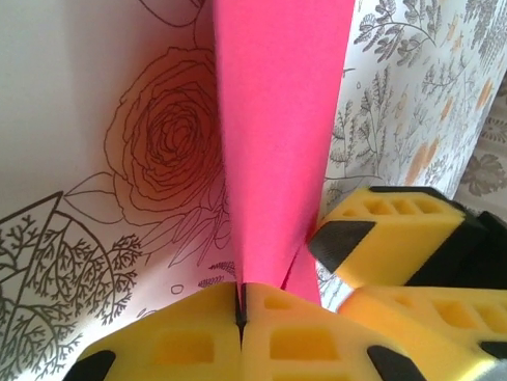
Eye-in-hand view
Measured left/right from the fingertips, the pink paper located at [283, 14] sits 0.4 in to the right.
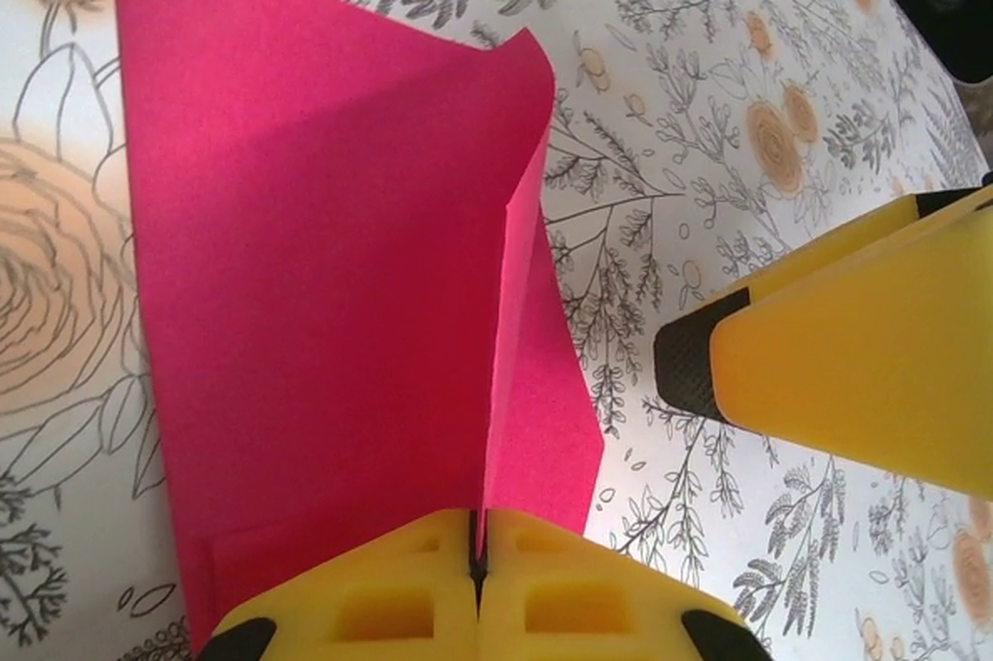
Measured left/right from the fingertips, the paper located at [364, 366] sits 0.8 in to the left.
